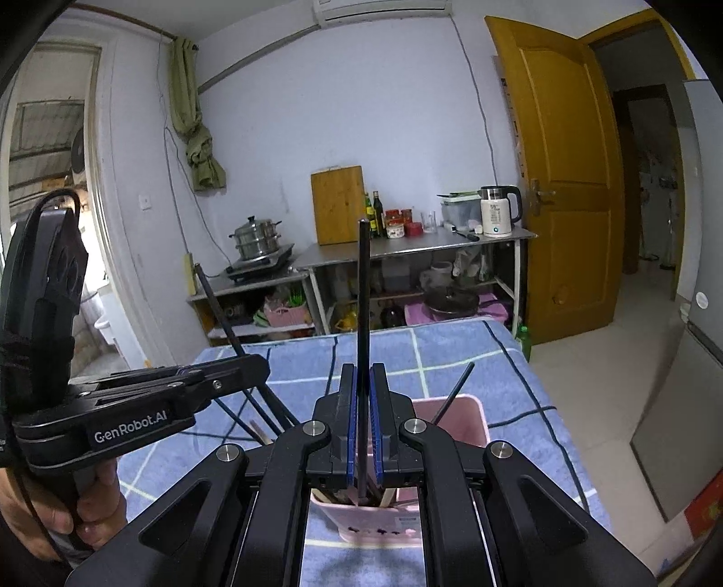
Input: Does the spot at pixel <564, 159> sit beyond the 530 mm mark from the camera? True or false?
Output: True
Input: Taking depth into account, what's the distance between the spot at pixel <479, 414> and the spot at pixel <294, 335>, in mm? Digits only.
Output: 1370
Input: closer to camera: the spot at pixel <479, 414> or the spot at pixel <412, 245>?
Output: spot at pixel <479, 414>
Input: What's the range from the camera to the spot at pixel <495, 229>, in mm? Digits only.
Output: 1135
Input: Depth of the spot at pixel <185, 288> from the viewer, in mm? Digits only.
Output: 1323
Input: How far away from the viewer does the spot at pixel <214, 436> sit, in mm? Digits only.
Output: 395
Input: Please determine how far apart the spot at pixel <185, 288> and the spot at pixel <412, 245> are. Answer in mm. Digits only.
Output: 1230
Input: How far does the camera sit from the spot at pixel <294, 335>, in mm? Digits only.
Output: 1495
